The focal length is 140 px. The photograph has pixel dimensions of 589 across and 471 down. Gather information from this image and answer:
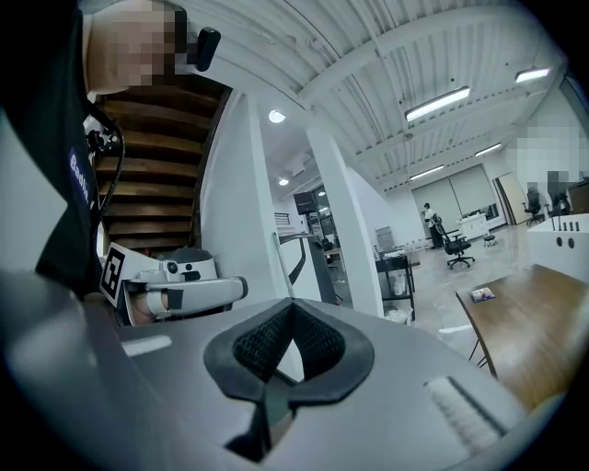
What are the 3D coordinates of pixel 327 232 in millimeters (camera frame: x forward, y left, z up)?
(7575, -1831, -99)

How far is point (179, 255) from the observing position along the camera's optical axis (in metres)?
0.932

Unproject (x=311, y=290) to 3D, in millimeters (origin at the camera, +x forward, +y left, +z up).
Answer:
(1150, -152, -521)

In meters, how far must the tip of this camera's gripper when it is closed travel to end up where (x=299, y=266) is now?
1.086

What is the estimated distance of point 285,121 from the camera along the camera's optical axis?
4.065 m

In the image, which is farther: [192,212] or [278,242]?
[192,212]

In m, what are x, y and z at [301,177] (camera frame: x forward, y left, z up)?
(7.660, -0.417, 3.062)

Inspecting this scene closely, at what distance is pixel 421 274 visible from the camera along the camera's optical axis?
8.065 ft

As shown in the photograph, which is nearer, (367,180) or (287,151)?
(367,180)

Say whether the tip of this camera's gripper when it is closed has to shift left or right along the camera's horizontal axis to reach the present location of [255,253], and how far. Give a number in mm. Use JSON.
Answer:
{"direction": "left", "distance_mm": 221}

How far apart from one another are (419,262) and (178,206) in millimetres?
5530

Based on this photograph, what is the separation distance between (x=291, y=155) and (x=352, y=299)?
20.690ft

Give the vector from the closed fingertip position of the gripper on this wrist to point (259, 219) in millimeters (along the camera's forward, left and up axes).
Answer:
(654, 188, 115)

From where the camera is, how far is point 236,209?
3.175ft

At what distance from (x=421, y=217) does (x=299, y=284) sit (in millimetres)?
5861

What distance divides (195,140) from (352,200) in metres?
1.753

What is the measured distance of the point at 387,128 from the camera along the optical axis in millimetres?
1874

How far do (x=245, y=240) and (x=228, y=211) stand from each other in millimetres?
379

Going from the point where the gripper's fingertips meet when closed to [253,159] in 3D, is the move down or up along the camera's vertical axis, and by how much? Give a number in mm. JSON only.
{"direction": "up", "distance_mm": 506}

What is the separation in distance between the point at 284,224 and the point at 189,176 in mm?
7011

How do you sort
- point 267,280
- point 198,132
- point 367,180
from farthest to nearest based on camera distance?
point 367,180, point 198,132, point 267,280

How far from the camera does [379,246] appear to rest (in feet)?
17.843

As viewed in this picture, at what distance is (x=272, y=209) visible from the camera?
81.8 cm

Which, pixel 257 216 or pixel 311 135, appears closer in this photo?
pixel 257 216

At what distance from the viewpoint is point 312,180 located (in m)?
7.592

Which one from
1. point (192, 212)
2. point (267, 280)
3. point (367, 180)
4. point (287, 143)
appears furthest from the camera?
point (287, 143)

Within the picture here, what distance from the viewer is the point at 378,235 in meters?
5.494
